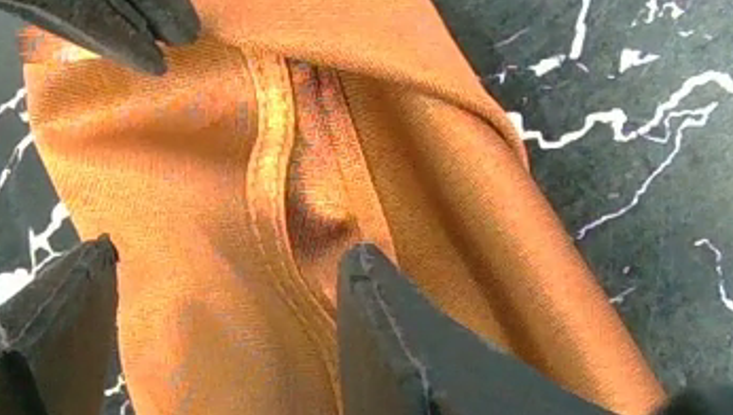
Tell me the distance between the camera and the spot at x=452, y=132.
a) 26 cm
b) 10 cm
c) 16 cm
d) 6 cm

c

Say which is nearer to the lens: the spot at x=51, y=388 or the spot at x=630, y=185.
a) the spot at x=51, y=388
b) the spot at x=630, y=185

a

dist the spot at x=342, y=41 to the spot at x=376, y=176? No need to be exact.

3 cm

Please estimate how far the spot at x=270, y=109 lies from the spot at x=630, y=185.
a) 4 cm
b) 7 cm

b

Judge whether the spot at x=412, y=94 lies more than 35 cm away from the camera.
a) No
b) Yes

a

